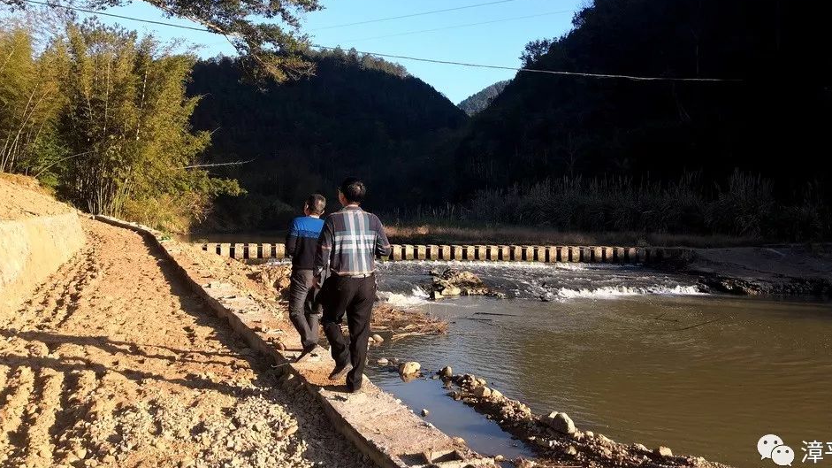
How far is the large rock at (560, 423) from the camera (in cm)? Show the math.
Edges: (545, 415), (576, 432)
Physical size ≈ 24.0 cm
Size in pixels = √((576 − 545)² + (432 − 415)²) = 35 px
Focal length ≈ 730 px
Distance from the camera = focal length × physical size / size in pixels = 730 × 24.0 / 35 = 500.6 cm
